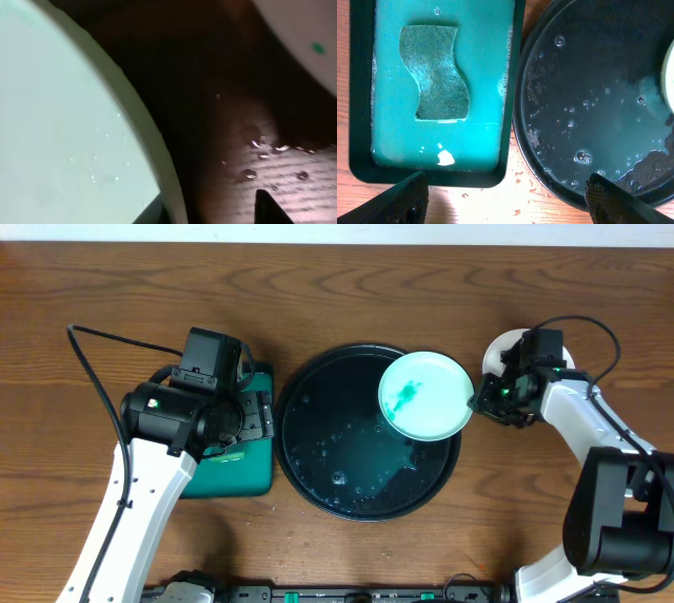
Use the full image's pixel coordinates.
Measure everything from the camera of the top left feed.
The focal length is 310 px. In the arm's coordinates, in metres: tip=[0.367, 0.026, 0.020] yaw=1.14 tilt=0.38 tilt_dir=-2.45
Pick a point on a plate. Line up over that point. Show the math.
Plate: pixel (5, 125)
Going straight down, the gripper lands at: (234, 174)
Error right in the image ≈ -0.096 m
Error up in the image ≈ 0.015 m
Image right, in the arm's axes = (cos(yaw), sin(yaw)) = (cos(1.14), sin(1.14)) = (0.418, 0.909)
Image up, in the arm's axes = (-sin(yaw), cos(yaw)) = (-0.909, 0.418)
Move = error right * image right + error up * image up = -0.096 * (0.418, 0.909) + 0.015 * (-0.909, 0.418) = (-0.054, -0.081) m
New position = tip + move = (0.367, 0.026) + (-0.054, -0.081) = (0.313, -0.055) m
Length of the move = sqrt((-0.054)^2 + (-0.081)^2) = 0.097 m
Lined up before the move (within 0.02 m)? 0.097 >= 0.02, so no
